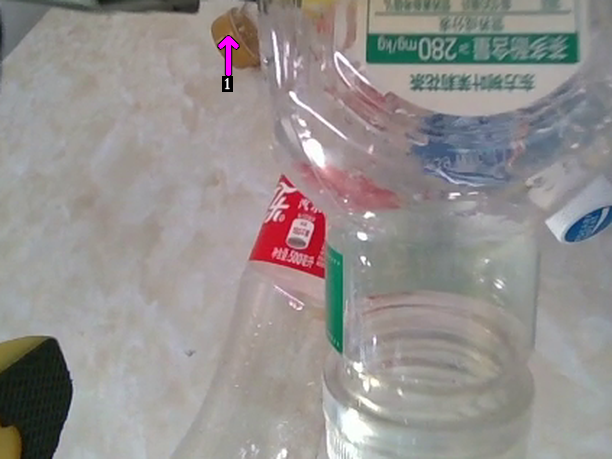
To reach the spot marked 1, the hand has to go left.
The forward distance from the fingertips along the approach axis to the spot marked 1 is 30.7 cm.
